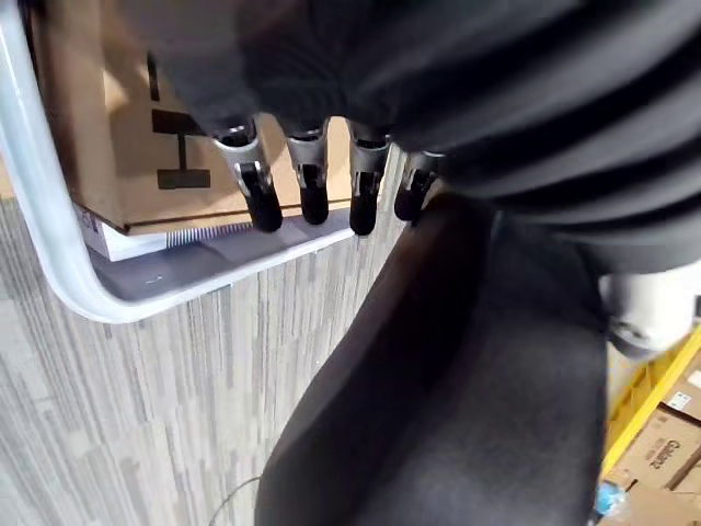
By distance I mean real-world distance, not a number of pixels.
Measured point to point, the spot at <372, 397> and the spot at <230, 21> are 8.7 centimeters apart.
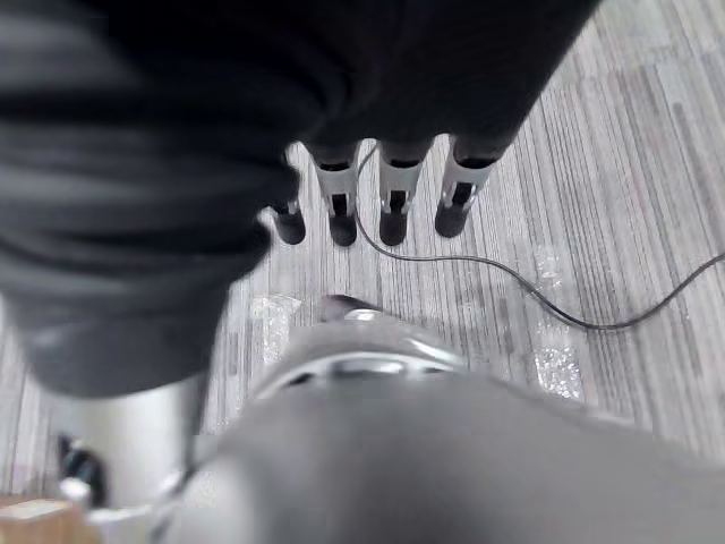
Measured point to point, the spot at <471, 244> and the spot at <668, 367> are 32.0 centimeters apart.
